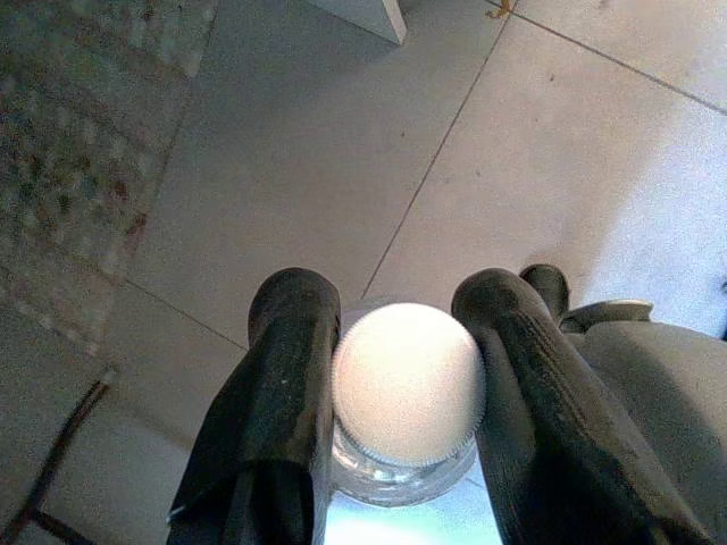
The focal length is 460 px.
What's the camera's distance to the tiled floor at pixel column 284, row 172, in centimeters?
About 66.5 centimetres
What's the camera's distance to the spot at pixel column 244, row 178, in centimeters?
About 68.2 centimetres
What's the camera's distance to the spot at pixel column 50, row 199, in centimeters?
About 75.5 centimetres
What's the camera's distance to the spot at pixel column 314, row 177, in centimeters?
About 65.7 centimetres
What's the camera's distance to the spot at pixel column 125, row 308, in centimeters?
About 77.1 centimetres
